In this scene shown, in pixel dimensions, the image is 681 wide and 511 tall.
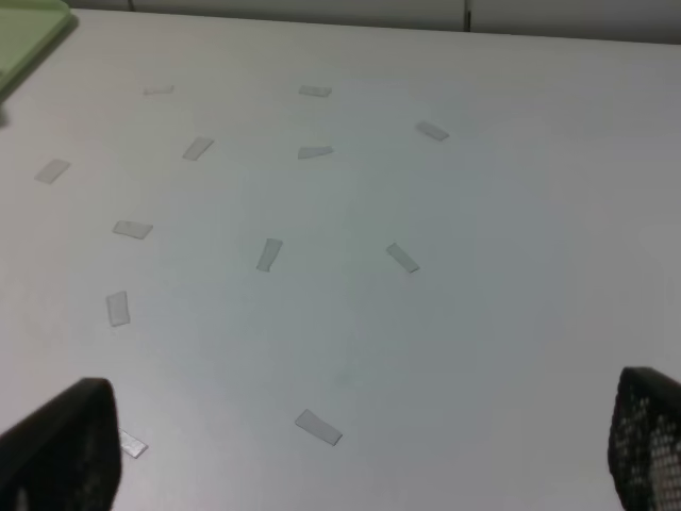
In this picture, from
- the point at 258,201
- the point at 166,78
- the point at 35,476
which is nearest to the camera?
the point at 35,476

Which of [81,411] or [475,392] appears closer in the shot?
[81,411]

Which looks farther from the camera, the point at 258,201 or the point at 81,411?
the point at 258,201

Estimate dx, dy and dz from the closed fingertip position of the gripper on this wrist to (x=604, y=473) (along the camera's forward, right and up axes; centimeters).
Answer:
(23.5, 14.1, -8.6)

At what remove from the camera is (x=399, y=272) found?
0.462m

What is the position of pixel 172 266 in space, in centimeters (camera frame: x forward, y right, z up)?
(48.7, -12.6, -0.5)

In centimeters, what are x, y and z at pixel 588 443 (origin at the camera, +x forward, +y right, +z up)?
(36.6, 14.2, -10.4)

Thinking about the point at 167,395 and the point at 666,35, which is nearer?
the point at 167,395

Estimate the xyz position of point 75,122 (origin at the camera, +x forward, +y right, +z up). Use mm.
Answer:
(628, -256, 133)

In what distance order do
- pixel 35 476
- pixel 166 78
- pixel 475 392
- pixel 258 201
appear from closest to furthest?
pixel 35 476
pixel 475 392
pixel 258 201
pixel 166 78

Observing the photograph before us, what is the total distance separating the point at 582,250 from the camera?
0.459 meters

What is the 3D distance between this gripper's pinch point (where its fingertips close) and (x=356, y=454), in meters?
0.269

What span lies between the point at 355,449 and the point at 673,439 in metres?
0.294

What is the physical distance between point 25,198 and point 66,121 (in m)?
0.114

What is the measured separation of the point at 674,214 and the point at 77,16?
695 mm

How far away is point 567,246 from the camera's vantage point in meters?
0.462

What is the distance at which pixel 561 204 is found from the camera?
0.490 metres

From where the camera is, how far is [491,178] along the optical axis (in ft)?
1.699

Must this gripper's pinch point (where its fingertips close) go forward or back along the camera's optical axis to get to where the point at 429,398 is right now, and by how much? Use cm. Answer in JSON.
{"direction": "forward", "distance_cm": 27.5}

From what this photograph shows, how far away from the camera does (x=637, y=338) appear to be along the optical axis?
407mm

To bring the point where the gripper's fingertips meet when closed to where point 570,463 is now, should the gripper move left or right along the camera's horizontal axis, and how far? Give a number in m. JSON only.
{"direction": "right", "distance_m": 0.125}

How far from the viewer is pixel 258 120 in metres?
0.604

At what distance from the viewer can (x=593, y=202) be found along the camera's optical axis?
0.488 m

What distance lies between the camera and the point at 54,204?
544mm

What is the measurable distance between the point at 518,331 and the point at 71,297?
1.046 feet

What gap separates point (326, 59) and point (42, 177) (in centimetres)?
29.7

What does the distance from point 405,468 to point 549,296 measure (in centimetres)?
15.6
